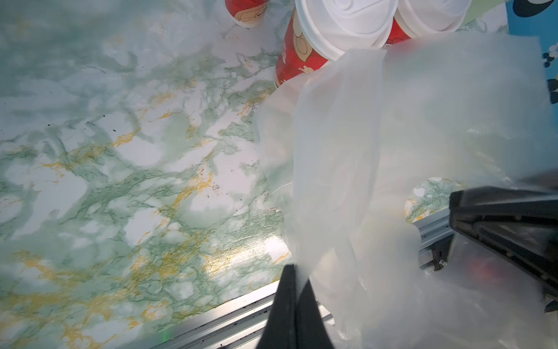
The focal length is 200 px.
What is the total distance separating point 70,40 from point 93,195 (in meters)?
0.177

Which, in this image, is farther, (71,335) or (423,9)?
(71,335)

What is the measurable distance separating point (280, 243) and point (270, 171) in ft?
0.363

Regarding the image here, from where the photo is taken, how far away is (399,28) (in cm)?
19.0

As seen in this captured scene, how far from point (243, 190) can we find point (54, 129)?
0.763 feet

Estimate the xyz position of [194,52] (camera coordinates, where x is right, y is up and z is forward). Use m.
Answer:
(-0.119, 0.163, 0.282)

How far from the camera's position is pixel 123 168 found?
27.0cm

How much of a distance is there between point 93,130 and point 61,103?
0.136ft

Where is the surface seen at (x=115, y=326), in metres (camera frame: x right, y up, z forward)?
(-0.207, -0.180, 0.280)

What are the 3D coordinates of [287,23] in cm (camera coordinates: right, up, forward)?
(1.4, 22.9, 31.2)

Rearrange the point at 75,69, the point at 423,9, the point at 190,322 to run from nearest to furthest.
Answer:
the point at 423,9 → the point at 75,69 → the point at 190,322

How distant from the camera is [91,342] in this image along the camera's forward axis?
275 millimetres

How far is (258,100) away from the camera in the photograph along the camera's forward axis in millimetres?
307

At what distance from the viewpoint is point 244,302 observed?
32.1cm

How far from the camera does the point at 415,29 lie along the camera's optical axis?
0.183 metres

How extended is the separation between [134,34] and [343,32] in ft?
0.898

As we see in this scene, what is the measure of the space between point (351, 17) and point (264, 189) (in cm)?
23.1

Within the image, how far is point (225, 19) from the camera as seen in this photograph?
28.9cm

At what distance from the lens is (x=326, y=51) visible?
16.2cm

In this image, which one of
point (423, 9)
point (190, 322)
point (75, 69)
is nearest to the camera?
point (423, 9)

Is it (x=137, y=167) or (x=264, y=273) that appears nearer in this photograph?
(x=137, y=167)

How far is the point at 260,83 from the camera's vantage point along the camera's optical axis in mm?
307

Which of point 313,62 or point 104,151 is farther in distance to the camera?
point 104,151
